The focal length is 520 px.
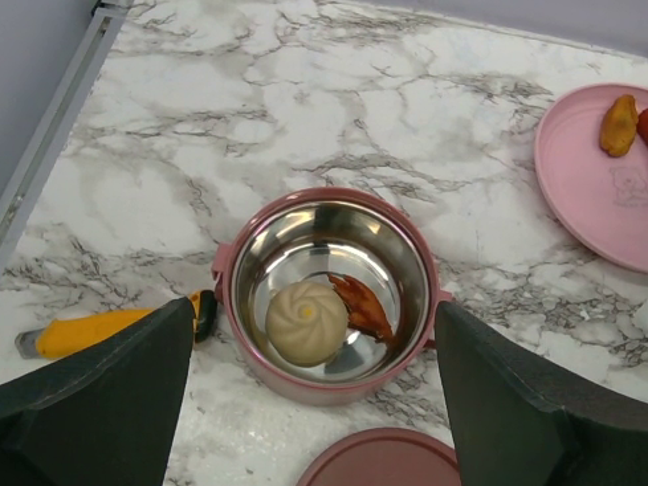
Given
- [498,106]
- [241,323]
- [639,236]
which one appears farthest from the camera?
[498,106]

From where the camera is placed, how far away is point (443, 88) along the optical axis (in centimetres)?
51.3

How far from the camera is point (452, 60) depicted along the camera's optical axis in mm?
530

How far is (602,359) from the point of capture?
402 millimetres

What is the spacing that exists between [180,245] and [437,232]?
0.703 feet

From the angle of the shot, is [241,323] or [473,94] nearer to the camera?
[241,323]

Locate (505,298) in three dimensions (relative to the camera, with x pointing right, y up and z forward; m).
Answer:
(0.148, -0.045, 0.420)

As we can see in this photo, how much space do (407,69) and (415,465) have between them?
0.368m

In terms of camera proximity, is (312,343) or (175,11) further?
(175,11)

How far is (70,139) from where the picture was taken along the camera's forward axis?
460 millimetres

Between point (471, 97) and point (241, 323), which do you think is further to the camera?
point (471, 97)

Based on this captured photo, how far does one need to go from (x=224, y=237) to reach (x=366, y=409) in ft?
0.579

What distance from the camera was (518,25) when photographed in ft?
1.828

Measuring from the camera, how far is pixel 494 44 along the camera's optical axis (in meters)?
0.543

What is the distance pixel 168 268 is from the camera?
41.4cm

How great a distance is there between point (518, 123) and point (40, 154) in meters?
0.447

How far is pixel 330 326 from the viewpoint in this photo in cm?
36.3

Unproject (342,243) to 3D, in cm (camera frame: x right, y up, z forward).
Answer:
(1.5, 0.0, 40.9)

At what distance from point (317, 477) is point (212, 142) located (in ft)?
0.955

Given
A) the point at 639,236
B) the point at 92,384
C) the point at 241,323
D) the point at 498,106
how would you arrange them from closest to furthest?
the point at 92,384, the point at 241,323, the point at 639,236, the point at 498,106

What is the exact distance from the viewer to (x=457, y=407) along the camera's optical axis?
0.122m

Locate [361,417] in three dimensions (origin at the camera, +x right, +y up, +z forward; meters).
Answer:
(0.027, -0.126, 0.373)
